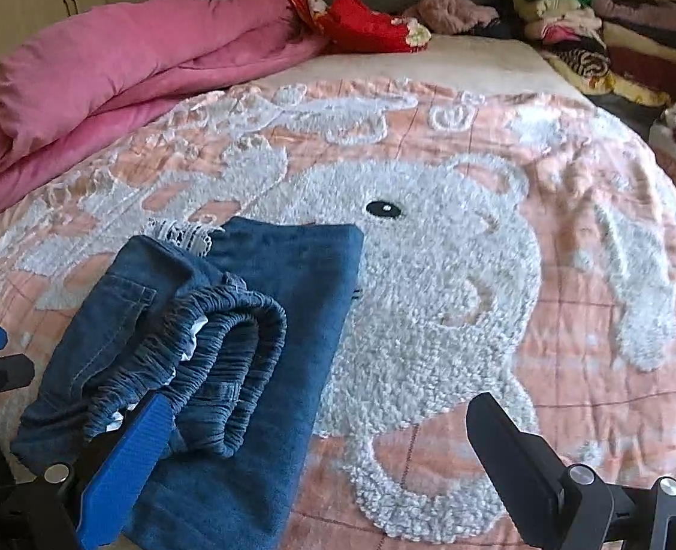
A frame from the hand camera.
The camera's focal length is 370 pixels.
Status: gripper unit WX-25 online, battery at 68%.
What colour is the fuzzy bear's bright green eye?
The eye is black, not green.
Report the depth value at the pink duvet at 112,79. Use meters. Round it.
About 0.50 m
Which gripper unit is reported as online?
The gripper unit reported as online is WX-25.
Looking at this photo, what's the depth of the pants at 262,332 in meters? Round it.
About 0.19 m
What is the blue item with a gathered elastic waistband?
It is a folded denim garment.
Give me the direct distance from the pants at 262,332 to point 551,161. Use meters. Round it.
About 0.38 m
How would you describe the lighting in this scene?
Soft, natural-looking indoor light
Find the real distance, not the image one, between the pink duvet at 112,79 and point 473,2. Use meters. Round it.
About 1.71 m
